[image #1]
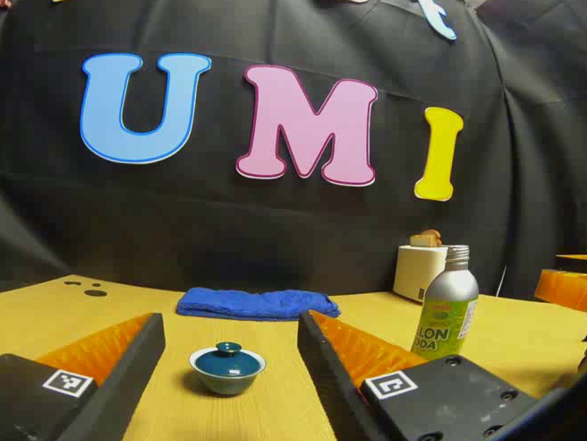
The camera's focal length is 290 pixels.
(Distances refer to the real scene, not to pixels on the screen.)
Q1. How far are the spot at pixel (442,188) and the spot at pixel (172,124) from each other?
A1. 32.5 inches

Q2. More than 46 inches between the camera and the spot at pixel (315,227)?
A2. No

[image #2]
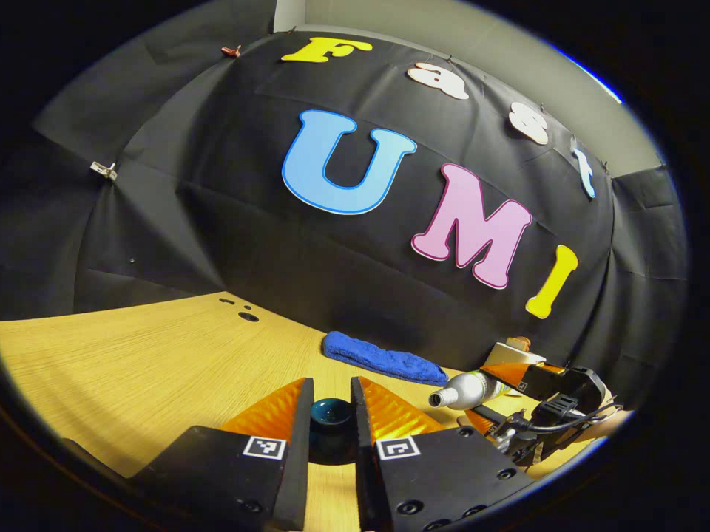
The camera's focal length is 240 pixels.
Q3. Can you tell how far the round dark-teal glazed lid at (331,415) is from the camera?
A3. 4.1 inches

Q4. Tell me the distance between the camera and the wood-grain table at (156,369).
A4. 6.7 inches

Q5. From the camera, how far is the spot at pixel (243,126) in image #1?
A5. 26.4 inches

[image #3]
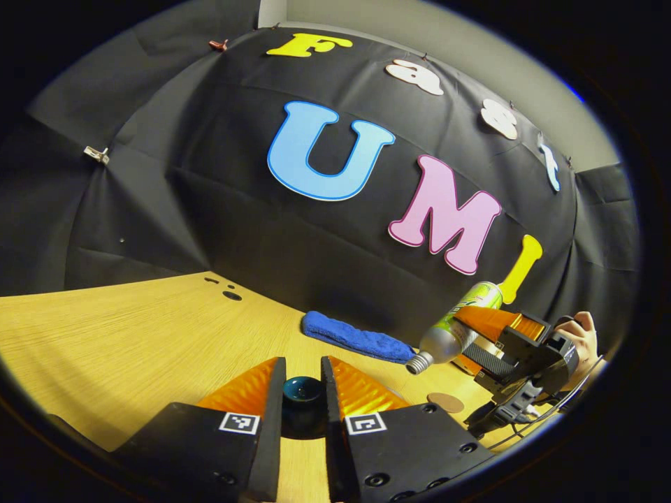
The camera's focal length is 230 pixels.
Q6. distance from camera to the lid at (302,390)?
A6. 4.1 inches

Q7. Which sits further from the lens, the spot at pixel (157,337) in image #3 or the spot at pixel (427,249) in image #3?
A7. The spot at pixel (427,249) in image #3

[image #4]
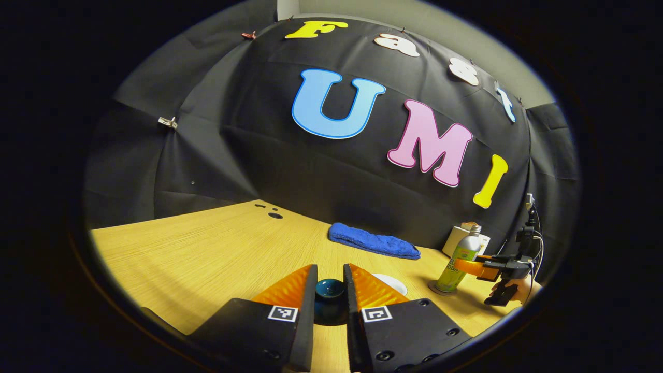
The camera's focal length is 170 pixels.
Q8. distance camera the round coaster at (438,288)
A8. 10.1 inches

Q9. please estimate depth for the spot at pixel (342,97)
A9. 22.2 inches

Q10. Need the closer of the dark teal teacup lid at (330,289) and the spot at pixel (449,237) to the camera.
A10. The dark teal teacup lid at (330,289)

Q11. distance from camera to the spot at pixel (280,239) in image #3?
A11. 25.0 inches

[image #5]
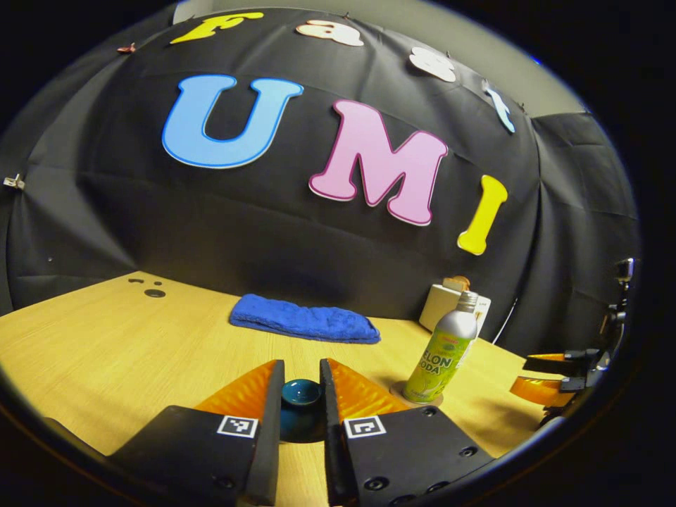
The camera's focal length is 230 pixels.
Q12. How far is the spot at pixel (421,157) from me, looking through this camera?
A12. 23.5 inches

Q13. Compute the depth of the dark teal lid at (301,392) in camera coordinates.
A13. 4.1 inches

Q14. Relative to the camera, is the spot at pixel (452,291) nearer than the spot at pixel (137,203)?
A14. No

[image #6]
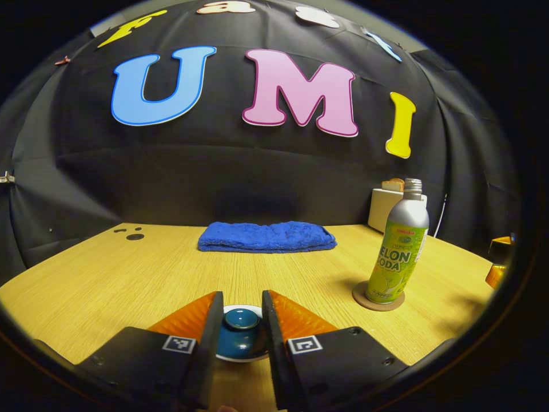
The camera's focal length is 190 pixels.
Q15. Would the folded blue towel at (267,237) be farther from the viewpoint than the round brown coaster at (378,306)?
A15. Yes

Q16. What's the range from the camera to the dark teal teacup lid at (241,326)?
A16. 4.1 inches

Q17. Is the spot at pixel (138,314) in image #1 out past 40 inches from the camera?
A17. No

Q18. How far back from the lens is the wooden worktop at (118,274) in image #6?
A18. 8.1 inches

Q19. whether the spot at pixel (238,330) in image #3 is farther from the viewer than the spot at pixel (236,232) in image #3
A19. No

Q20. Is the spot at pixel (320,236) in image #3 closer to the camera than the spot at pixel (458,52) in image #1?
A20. Yes

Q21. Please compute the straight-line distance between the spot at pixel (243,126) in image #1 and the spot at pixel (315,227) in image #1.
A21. 13.5 inches

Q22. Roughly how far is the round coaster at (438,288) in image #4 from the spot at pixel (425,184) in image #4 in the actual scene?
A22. 18.9 inches

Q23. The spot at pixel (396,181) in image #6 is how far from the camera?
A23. 23.1 inches

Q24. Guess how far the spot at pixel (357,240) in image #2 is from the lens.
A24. 25.2 inches

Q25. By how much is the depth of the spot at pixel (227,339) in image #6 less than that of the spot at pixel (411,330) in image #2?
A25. 23.4 inches

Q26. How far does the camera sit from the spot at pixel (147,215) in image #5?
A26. 17.0 inches

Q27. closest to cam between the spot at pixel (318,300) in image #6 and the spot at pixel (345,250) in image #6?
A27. The spot at pixel (318,300) in image #6

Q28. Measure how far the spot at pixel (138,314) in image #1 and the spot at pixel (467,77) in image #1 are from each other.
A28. 51.0 inches

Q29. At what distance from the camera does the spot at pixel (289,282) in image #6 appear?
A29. 10.5 inches

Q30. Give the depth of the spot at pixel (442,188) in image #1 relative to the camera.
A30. 33.4 inches

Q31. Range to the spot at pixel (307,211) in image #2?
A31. 24.3 inches

